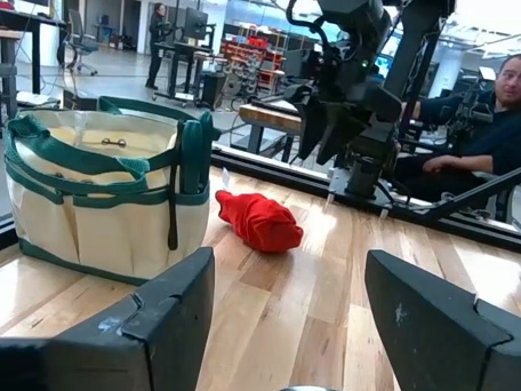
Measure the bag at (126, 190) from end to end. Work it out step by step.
Real size ≈ 18.6 cm
Edge pixels: (7, 175), (208, 201)
Size in the image = sqrt((208 - 7)^2 + (201 - 175)^2) = 203 px
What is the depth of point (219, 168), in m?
0.841
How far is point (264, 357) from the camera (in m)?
0.329
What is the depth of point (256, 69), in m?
4.298
